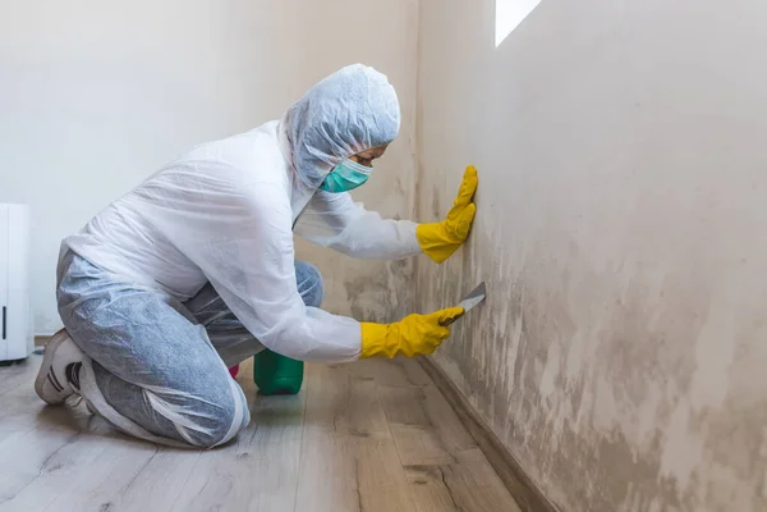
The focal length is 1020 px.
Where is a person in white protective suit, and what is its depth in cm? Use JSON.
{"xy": [235, 269], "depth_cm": 214.2}
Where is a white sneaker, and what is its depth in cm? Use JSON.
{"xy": [59, 370], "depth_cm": 232.5}
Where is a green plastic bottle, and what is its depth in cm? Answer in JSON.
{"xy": [276, 374], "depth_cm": 257.7}
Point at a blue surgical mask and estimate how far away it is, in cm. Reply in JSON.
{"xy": [345, 177], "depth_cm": 223.0}
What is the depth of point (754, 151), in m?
1.362
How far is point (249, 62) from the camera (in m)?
3.198
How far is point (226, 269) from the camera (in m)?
2.153
